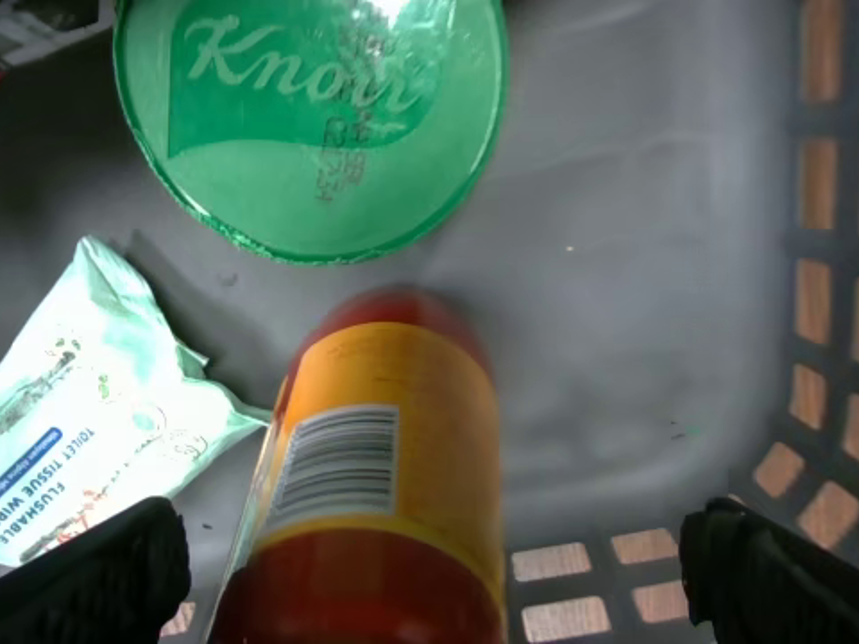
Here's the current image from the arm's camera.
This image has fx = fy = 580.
the green plastic bag at pixel (93, 423) L-R distance from jaws	left by 4.3 inches
distance from camera to the green plastic bag at pixel (93, 423)	7.1 inches
